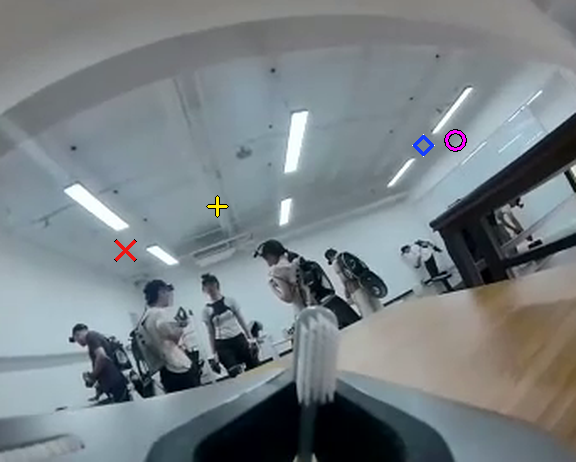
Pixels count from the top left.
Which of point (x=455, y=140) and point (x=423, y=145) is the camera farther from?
point (x=423, y=145)
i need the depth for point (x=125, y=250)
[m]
4.30
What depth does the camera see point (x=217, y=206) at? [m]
4.49
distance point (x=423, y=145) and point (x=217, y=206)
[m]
4.31
